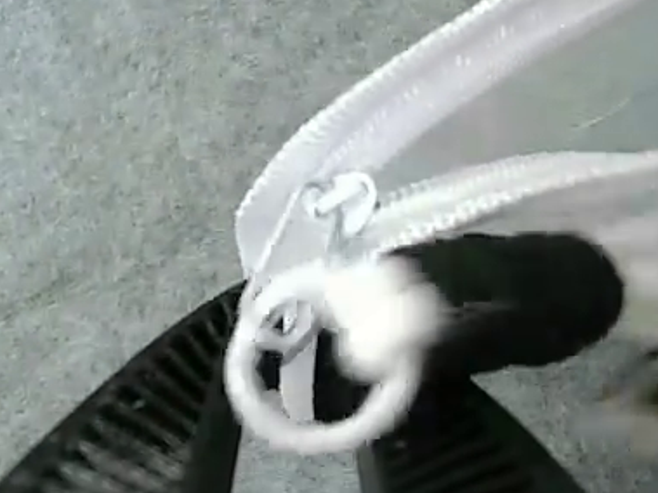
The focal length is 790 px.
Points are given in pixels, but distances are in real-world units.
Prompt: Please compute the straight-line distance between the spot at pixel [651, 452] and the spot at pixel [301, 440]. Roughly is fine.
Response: 23 centimetres.

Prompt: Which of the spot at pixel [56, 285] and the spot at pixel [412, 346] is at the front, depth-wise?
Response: The spot at pixel [412, 346].

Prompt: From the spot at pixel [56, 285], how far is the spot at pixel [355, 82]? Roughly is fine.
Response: 17 centimetres.

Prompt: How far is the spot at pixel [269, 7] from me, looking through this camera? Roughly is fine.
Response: 38 centimetres.

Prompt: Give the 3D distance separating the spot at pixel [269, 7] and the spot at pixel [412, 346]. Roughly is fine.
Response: 31 centimetres.

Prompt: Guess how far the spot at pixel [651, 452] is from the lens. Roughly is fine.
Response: 29 centimetres.

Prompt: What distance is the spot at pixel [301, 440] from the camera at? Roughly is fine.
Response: 11 centimetres.

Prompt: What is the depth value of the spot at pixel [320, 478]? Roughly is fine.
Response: 32 centimetres.

